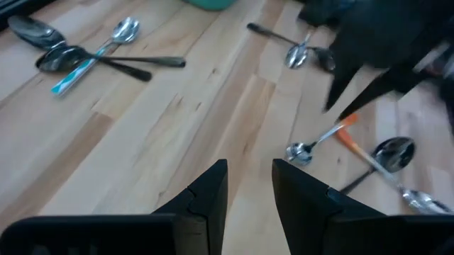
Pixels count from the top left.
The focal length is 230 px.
In 3D, how far are the fingertips from the dark-handled spoon at (393, 153), in centimeters? Roughly is fine. Number only.
Answer:
31
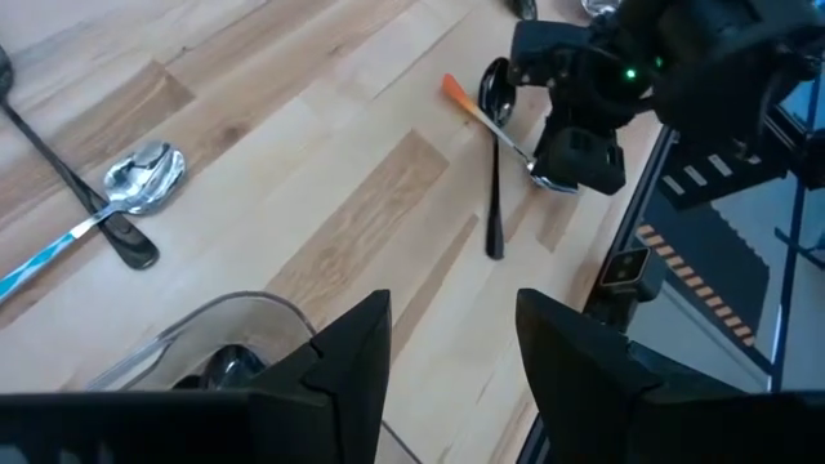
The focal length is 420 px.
In 3D, how far are the fingertips from the dark spoon at (135, 249), in centimeters? Roughly is fine. Number only.
Answer:
24
